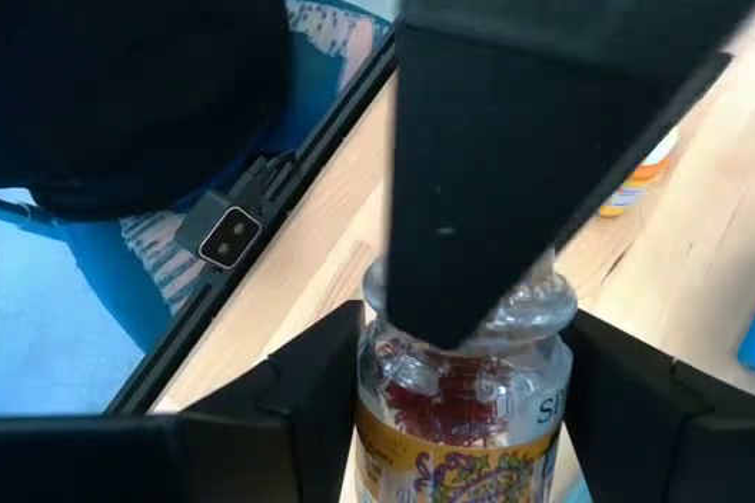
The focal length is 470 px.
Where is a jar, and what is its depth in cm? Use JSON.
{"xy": [464, 403], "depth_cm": 7.4}
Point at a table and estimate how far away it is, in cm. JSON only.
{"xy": [734, 175], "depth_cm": 33.4}
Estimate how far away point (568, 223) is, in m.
0.049
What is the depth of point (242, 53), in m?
0.558
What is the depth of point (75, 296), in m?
1.225
